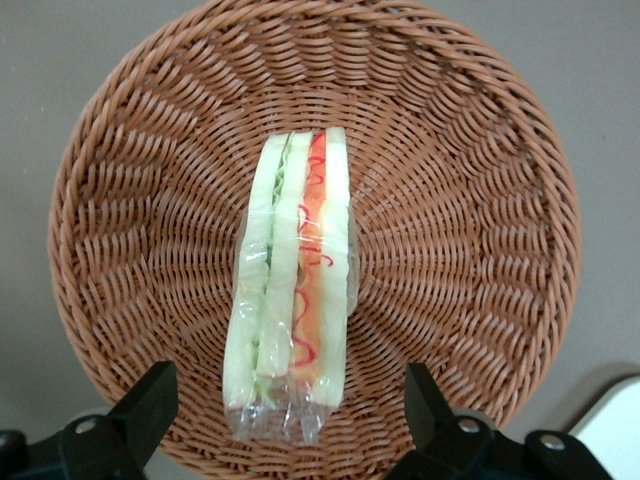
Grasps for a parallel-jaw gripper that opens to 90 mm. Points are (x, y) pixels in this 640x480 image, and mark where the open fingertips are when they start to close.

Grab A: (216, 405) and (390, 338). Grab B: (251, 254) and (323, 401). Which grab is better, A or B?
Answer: A

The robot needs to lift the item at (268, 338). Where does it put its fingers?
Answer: [[195, 307], [387, 304]]

